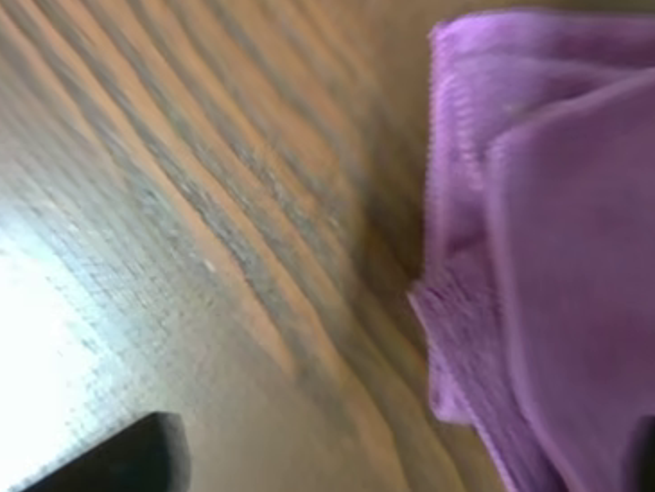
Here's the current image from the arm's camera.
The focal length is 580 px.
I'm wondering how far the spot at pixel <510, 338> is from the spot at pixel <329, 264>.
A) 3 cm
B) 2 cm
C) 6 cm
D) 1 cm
C
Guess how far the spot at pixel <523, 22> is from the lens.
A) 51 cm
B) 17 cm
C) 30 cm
B
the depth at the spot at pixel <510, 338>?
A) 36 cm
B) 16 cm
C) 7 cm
B
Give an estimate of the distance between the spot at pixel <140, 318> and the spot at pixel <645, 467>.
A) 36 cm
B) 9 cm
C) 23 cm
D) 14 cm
D
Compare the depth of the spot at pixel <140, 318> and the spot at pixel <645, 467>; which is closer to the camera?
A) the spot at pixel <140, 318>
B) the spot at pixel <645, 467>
B
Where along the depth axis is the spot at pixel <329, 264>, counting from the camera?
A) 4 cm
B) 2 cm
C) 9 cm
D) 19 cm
D
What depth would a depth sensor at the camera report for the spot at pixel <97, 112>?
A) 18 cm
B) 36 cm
A
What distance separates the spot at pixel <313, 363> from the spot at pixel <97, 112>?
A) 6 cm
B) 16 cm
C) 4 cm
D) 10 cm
D
